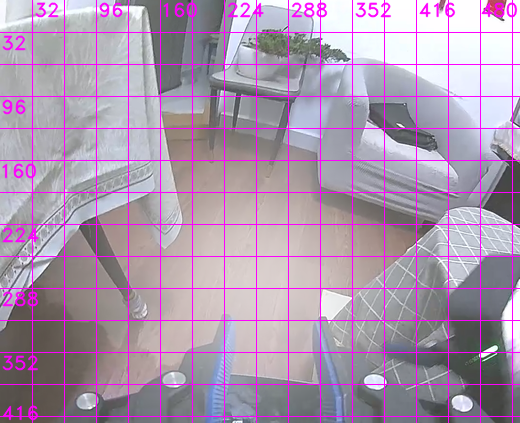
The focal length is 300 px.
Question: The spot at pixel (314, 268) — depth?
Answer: approximately 99.2 cm

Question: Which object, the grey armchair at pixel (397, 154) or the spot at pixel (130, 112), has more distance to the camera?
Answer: the grey armchair at pixel (397, 154)

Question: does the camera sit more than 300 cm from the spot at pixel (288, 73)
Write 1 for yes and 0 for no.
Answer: 0

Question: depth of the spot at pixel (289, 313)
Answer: approximately 82.8 cm

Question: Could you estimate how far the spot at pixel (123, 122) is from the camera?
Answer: approximately 36.2 cm

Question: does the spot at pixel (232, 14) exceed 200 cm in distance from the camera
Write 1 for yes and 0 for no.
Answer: 0

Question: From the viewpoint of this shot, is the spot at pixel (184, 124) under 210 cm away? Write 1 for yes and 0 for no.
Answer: 1

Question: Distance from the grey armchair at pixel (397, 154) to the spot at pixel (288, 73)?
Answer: approximately 72.1 cm

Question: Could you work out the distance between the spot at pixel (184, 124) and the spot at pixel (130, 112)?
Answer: approximately 130.4 cm

